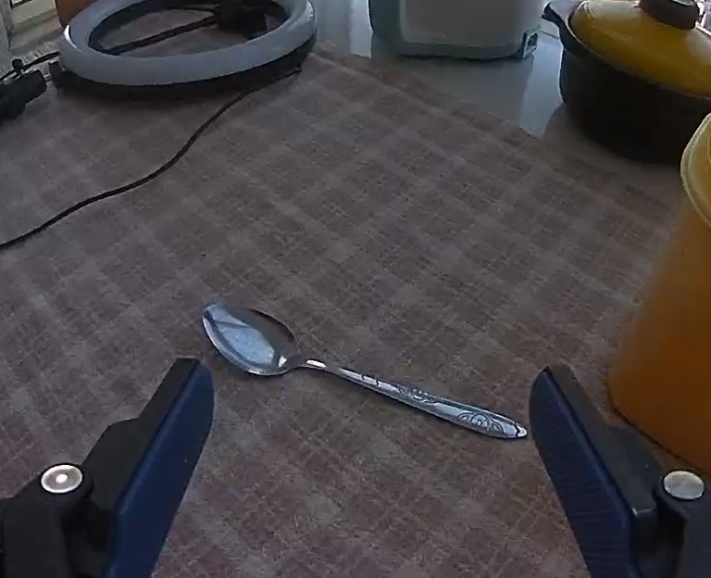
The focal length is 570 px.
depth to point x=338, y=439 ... 25.8 cm
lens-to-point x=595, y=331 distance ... 29.9 cm
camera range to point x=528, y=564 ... 21.9 cm
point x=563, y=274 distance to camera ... 32.6 cm
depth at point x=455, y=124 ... 42.1 cm
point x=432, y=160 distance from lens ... 39.1 cm
